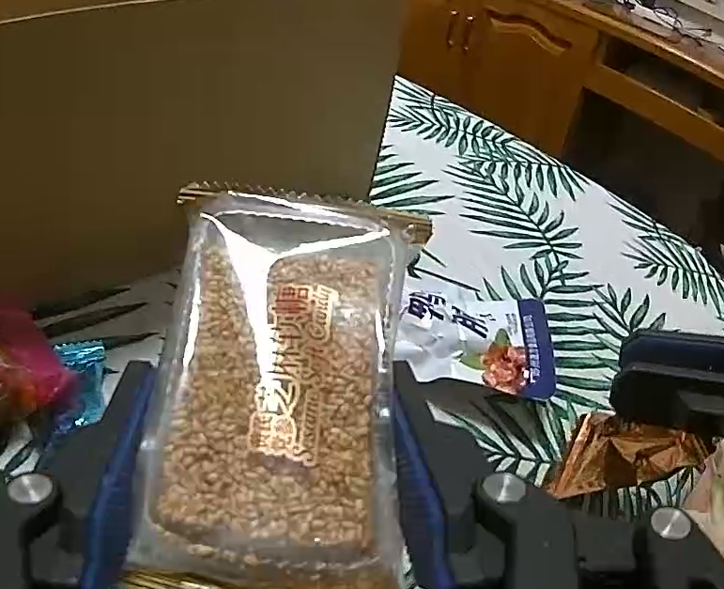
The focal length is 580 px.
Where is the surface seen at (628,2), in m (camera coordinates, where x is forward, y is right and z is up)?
(1.422, 0.828, 0.823)

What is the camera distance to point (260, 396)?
0.353 feet

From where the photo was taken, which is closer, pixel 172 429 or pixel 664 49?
pixel 172 429

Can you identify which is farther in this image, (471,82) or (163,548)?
(471,82)

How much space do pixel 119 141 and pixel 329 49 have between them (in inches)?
3.84

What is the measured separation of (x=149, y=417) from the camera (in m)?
0.10

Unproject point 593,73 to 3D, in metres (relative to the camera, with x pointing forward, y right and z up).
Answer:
(1.252, 0.580, 0.513)

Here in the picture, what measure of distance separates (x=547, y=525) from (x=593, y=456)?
0.385 ft

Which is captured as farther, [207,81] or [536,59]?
[536,59]

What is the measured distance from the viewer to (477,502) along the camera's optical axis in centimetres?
8.2

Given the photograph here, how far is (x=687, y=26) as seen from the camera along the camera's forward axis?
1.32m

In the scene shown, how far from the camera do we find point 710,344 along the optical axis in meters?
0.17

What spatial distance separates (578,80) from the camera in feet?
4.22

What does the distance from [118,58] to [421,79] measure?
5.247 feet

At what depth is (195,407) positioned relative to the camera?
0.10 m

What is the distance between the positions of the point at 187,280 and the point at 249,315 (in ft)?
0.05

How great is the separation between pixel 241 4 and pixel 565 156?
4.611 feet

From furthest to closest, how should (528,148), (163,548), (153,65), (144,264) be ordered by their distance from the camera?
(528,148)
(144,264)
(153,65)
(163,548)

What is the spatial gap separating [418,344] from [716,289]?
23.5 cm

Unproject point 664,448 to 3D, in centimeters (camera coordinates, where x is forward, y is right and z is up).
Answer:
(16.3, 9.9, -5.1)

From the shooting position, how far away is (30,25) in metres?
0.14

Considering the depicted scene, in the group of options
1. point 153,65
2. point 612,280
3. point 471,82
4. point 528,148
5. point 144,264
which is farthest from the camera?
point 471,82

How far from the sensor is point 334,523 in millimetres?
95
